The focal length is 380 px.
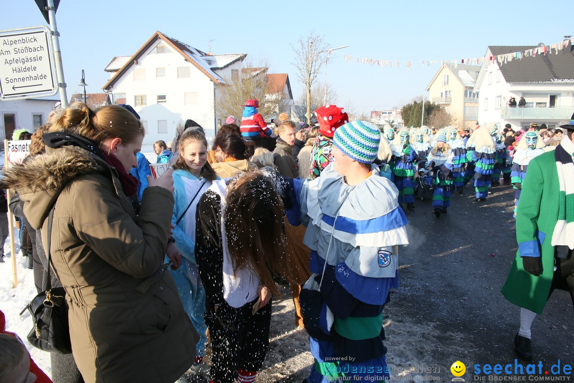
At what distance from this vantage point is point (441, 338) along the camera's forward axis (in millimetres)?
3715

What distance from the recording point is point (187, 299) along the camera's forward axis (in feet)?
10.4

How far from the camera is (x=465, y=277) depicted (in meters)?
5.39

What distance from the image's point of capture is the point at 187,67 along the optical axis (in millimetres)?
38969

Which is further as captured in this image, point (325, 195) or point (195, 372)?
point (195, 372)

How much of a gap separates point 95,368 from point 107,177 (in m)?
0.85

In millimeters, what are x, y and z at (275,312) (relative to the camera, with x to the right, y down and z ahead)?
(-135, 1363, 4246)

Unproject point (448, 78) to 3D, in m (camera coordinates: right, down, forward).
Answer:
(24.55, -17.13, 57.12)

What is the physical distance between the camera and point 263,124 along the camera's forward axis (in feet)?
17.5

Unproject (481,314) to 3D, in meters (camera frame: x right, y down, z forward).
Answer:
(2.20, 1.39, 4.27)

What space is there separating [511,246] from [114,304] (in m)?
7.07

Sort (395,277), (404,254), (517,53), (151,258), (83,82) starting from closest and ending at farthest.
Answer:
(151,258)
(395,277)
(404,254)
(83,82)
(517,53)

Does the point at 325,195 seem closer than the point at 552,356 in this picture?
Yes

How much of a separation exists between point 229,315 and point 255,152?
6.64 ft

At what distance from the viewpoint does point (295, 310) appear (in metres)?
4.02

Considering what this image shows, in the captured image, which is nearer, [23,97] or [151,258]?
[151,258]

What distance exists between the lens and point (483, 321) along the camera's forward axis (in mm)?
4086

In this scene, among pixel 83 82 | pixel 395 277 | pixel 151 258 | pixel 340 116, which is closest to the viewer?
pixel 151 258

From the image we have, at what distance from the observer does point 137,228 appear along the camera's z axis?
1.61 m

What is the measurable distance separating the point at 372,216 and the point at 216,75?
130 ft

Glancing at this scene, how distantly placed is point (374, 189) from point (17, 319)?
13.0ft

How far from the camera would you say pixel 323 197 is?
241 cm

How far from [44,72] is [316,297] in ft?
10.9
